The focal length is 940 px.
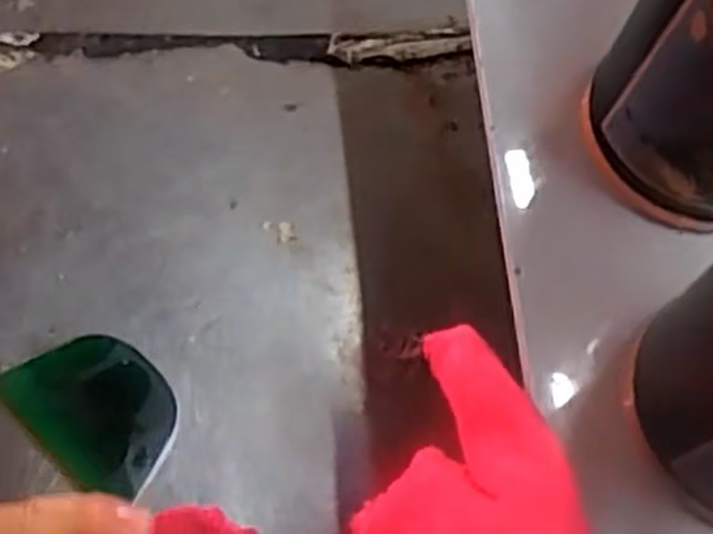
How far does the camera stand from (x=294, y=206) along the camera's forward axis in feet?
1.486

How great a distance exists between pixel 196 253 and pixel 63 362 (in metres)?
0.079

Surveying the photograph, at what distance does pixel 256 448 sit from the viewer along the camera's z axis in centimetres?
40.4

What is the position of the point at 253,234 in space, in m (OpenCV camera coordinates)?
(-0.049, -0.016, 0.445)

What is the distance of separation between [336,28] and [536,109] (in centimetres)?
18.2

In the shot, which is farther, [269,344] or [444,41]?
[444,41]

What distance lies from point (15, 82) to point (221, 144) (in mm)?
111

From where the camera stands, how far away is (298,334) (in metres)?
0.427

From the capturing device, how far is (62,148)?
448mm

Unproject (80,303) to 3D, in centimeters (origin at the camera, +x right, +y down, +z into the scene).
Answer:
(-12.6, 1.7, 41.9)

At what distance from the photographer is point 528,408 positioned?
0.998 feet

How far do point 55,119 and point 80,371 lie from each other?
0.440 ft

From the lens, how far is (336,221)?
0.455 m

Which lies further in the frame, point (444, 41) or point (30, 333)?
point (444, 41)

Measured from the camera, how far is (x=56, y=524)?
258mm

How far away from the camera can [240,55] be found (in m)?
0.492

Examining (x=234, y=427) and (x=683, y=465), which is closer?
(x=683, y=465)

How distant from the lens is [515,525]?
0.867 feet

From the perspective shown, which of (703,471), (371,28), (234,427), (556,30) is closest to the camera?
(703,471)

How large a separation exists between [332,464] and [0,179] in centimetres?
20.6

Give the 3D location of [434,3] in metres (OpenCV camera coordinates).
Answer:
(0.042, -0.143, 0.512)

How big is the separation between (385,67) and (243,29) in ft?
0.257

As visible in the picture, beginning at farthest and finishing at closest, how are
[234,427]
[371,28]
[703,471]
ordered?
[371,28], [234,427], [703,471]
